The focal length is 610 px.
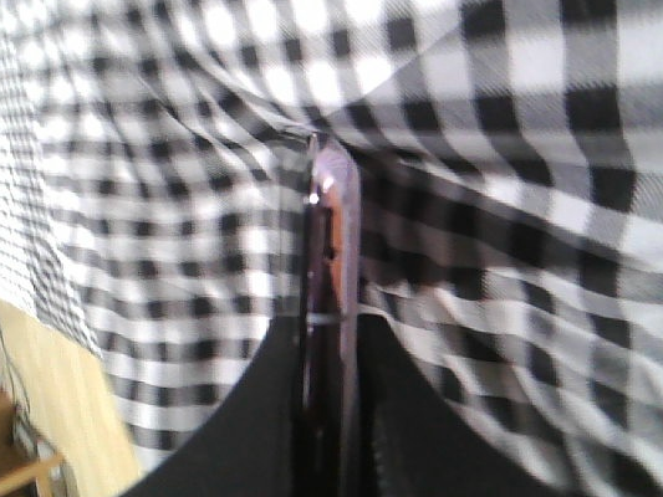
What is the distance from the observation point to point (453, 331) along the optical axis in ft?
0.620

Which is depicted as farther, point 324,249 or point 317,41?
point 317,41

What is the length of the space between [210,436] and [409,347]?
0.138m

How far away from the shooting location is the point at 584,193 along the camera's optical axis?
0.445 ft

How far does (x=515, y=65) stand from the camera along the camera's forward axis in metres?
0.125

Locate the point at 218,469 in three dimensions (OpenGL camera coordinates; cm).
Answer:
(-1.2, -2.4, -6.9)

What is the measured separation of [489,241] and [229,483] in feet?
0.385

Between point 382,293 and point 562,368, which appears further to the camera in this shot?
point 382,293

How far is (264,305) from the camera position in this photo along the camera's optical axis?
0.281 metres

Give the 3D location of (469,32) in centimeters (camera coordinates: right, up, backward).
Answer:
(2.9, 4.6, -12.8)

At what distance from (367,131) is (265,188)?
9.9cm

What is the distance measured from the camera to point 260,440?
75 mm

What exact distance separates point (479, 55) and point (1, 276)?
2.954 feet

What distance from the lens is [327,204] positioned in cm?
11.6

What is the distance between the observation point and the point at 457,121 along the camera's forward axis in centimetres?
14.4

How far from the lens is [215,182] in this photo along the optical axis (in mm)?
271

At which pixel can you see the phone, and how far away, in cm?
(333, 223), 11.5 cm

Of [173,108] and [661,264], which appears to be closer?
[661,264]
